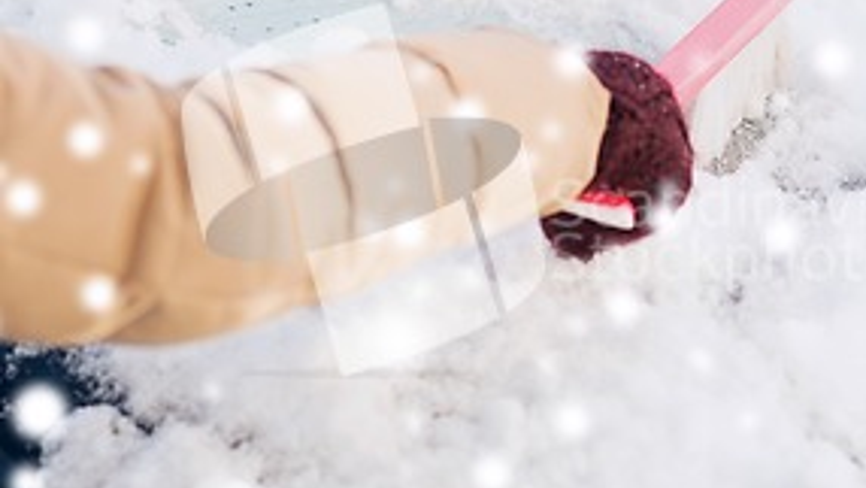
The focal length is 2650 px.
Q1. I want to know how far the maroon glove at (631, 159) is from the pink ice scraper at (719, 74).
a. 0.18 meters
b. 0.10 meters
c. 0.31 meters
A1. a

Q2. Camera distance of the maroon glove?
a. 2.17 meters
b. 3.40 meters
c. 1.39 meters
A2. c

